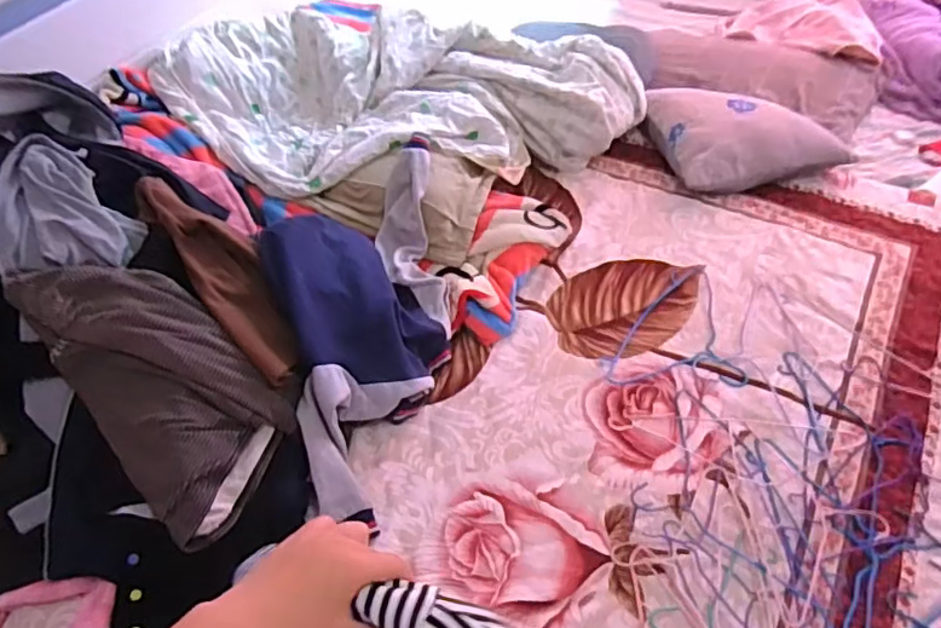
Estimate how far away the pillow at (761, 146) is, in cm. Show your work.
Endpoints: (655, 145), (848, 146)
Physical size ~ 47.3 cm
Apparent size = sqrt((848 - 655)**2 + (146 - 145)**2) = 193 px
Focal length ~ 680 px
Distance from the camera = focal length * physical size / apparent size = 680 * 47.3 / 193 = 166.7 cm
